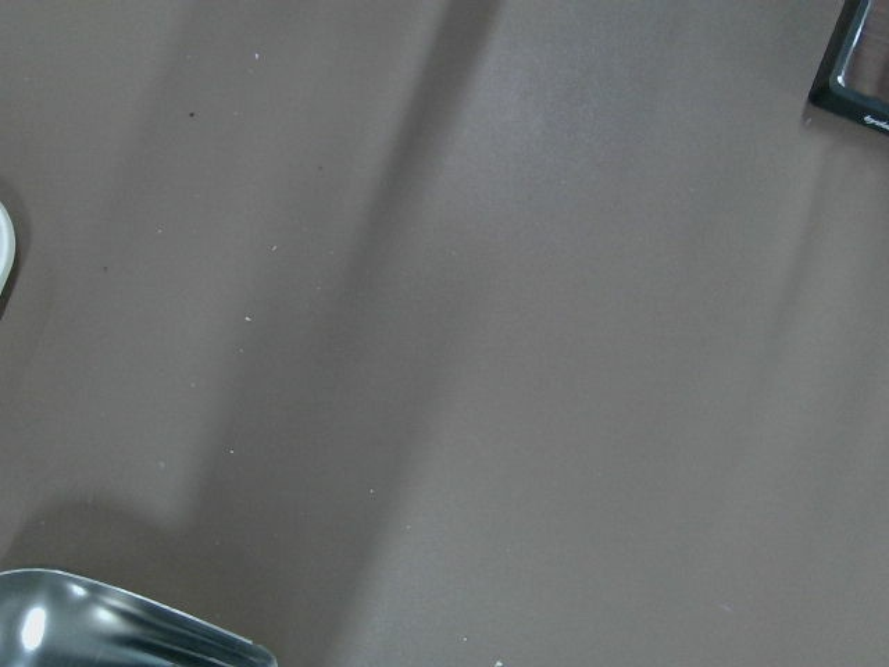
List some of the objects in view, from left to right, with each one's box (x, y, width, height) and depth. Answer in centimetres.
shiny dark metal object: [0, 570, 276, 97]; 27.5 cm
white round object: [0, 204, 15, 88]; 30.9 cm
black plastic frame: [808, 0, 81, 135]; 30.6 cm
shiny dark metal object: [810, 0, 79, 133]; 30.6 cm

